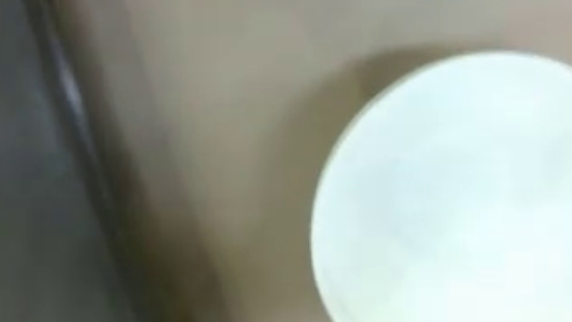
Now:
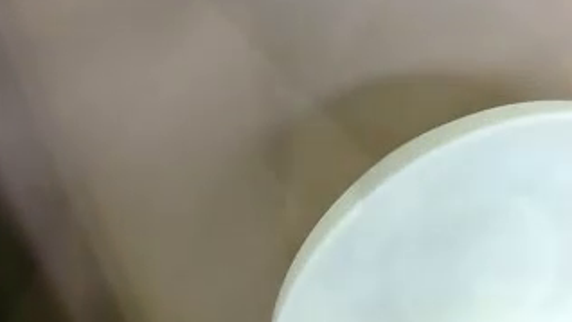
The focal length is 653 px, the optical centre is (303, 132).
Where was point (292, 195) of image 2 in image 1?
[327, 132]
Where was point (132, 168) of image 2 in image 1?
[217, 110]
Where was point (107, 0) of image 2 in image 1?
out of view
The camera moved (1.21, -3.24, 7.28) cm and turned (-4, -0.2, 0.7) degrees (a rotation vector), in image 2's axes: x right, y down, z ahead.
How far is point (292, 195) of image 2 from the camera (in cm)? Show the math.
In image 1: (327, 132)
Lens distortion: small
With the camera's turn undone = (327, 132) rotated by (4, 0.2, -0.7) degrees = (329, 86)
Shift in y = 86 - 195 = -109 px
Pixels from centre = 86 - 132 = -46 px
Depth = (focal length * move down - pixels from centre * move ahead) / shift = (653 * (-3.24) - (-46) * 7.28) / (-109) = (-2115.72 - (-334.88)) / (-109) = -1780.84 / (-109) = 16.3 cm
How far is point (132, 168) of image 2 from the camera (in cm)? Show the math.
In image 1: (217, 110)
Lens distortion: small
With the camera's turn undone = (217, 110) rotated by (4, 0.2, -0.7) degrees = (218, 65)
Shift in y = 65 - 168 = -103 px
Pixels from centre = 65 - 132 = -67 px
Depth = (focal length * move down - pixels from centre * move ahead) / shift = (653 * (-3.24) - (-67) * 7.28) / (-103) = (-2115.72 - (-487.76)) / (-103) = -1627.96 / (-103) = 15.8 cm
